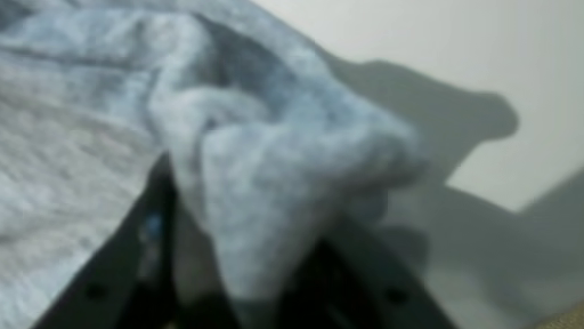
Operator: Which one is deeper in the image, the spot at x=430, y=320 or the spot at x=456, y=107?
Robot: The spot at x=456, y=107
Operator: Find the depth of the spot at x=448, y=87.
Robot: About 11.5 centimeters
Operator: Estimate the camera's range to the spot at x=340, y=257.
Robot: About 8.9 centimeters
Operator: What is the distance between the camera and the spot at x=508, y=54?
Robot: About 11.2 centimeters
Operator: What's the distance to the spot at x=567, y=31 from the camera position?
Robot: About 10.9 centimeters
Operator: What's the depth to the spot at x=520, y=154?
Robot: About 11.6 centimeters
